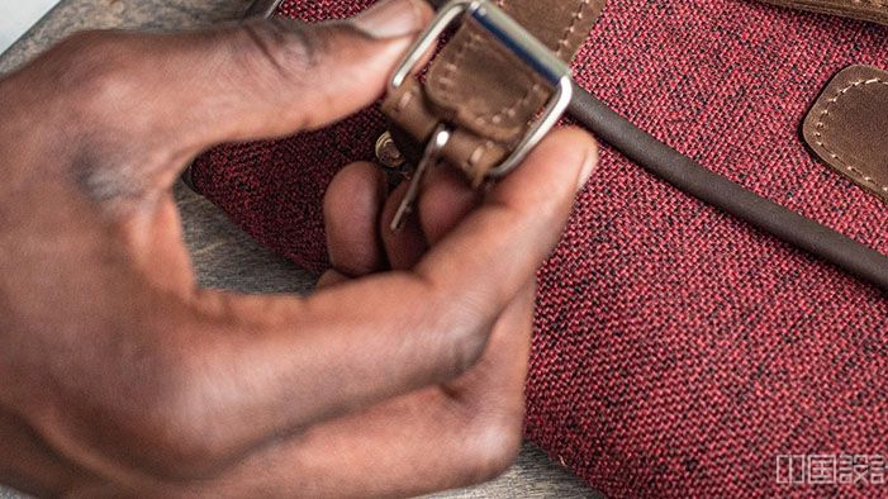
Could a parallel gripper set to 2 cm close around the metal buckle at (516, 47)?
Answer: No
